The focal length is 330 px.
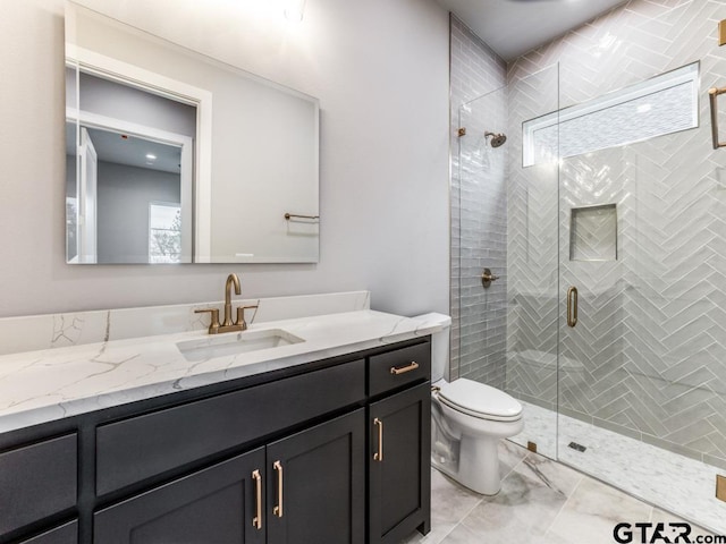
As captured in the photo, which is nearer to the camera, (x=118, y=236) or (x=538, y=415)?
(x=118, y=236)

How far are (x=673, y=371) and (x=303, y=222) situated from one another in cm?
249

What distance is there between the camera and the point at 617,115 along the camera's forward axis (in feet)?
7.61

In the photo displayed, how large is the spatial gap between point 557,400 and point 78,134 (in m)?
2.98

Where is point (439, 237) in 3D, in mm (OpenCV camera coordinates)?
(537, -243, 2295)

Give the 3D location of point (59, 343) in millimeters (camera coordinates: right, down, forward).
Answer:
(-942, 224, 1015)

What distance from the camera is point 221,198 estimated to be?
1354 mm

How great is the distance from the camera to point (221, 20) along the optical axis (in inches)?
53.0

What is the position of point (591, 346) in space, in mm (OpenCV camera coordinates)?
(1670, 543, 2389)

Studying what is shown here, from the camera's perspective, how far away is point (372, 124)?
1876 millimetres

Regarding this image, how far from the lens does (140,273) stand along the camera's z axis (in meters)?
1.18

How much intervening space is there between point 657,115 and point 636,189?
19.6 inches

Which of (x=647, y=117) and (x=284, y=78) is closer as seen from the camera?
(x=284, y=78)

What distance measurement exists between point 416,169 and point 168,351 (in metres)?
1.73

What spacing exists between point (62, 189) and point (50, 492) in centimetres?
88

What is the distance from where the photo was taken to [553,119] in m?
2.49

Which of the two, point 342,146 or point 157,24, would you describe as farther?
point 342,146

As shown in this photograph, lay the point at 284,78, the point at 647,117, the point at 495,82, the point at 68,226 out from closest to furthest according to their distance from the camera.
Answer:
the point at 68,226 → the point at 284,78 → the point at 647,117 → the point at 495,82

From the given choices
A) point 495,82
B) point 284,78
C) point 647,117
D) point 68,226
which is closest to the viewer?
point 68,226

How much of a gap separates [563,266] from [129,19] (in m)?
2.78

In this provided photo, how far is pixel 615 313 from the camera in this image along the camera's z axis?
7.59ft

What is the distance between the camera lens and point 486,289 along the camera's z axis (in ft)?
8.61

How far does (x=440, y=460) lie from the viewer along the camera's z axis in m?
1.91
